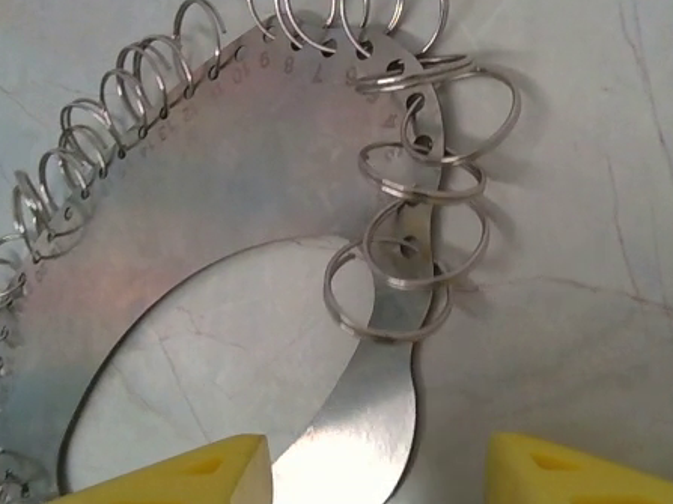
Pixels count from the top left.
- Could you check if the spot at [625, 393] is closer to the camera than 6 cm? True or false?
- false
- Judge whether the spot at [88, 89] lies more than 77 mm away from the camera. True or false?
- true
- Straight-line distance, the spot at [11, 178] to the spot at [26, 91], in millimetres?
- roughly 32 mm
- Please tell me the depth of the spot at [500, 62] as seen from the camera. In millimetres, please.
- roughly 108 mm
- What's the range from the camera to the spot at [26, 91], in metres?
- roughly 0.218 m
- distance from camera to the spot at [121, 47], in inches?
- roughly 7.3 in
